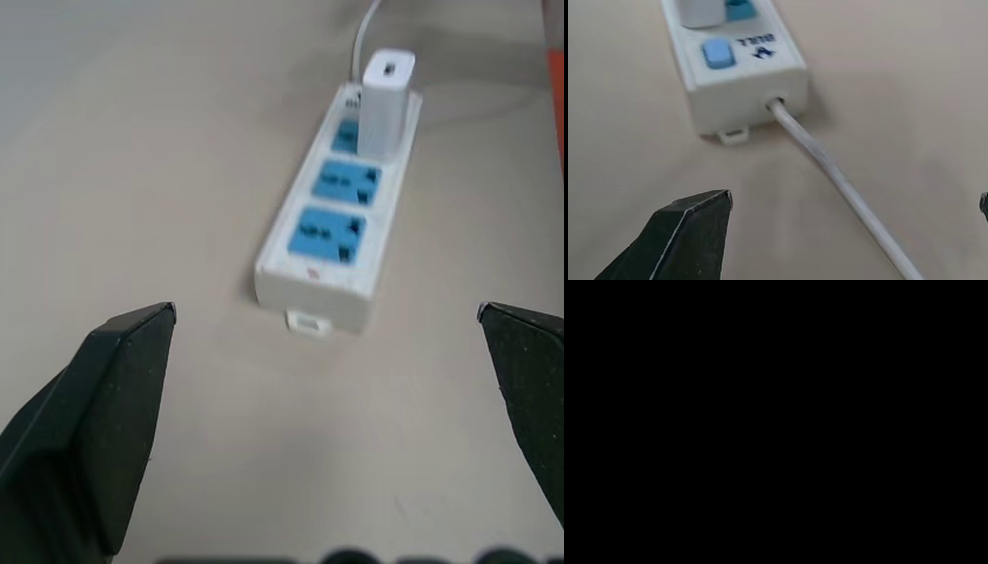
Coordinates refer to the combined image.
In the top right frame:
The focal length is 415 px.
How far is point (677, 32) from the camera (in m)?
0.201
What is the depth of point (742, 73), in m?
0.188
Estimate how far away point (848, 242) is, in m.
0.177
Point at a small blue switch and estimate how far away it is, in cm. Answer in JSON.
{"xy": [715, 52], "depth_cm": 18.9}
